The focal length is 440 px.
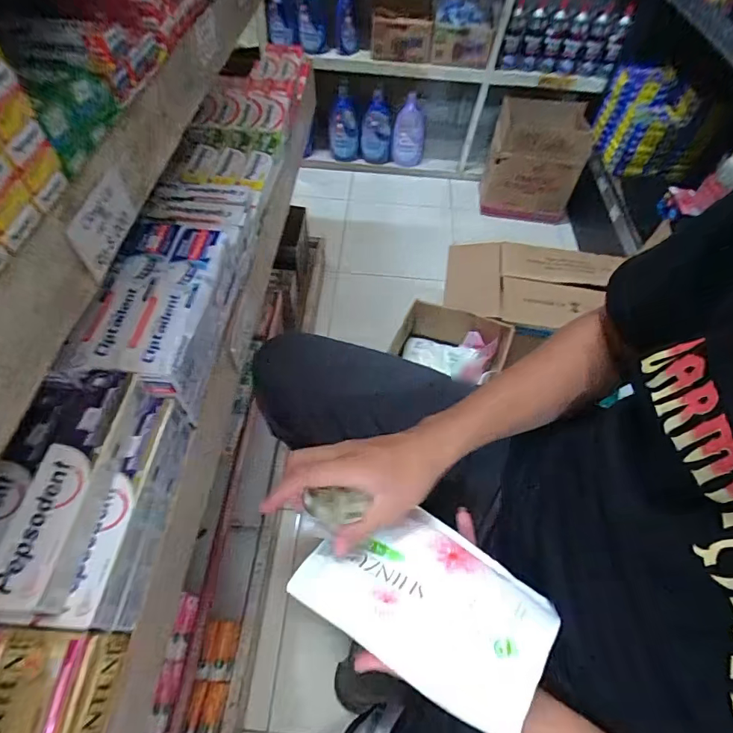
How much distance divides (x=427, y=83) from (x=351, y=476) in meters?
1.688

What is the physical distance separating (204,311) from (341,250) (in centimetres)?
106.0

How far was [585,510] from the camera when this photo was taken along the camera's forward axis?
32.9 centimetres

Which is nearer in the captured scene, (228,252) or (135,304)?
(135,304)

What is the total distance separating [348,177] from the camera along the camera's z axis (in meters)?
1.804

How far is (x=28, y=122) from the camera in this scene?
31.8 cm

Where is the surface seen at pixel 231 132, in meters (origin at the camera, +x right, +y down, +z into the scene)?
(-0.244, -0.424, 0.801)

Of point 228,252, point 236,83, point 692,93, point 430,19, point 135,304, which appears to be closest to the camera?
point 135,304

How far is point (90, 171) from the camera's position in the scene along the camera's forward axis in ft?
1.266

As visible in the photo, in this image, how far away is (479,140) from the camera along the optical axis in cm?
171.0

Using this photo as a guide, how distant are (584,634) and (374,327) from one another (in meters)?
1.772

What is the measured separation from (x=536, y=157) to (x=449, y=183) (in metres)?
0.419

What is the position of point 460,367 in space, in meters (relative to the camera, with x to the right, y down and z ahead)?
(0.240, 0.003, 1.129)

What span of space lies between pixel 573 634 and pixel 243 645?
69.2cm

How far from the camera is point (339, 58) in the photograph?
1.419m

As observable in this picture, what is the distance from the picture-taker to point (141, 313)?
0.469 m

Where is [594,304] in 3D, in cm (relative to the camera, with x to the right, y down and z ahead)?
(58.3, -15.9, 112.9)

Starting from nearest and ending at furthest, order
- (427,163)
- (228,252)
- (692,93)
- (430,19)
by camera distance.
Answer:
(228,252) < (692,93) < (430,19) < (427,163)

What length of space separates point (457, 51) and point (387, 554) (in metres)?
1.612

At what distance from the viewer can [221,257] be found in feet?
1.780

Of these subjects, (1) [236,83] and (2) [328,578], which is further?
(1) [236,83]

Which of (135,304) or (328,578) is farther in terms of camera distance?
(135,304)

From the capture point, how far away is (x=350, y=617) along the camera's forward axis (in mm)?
347
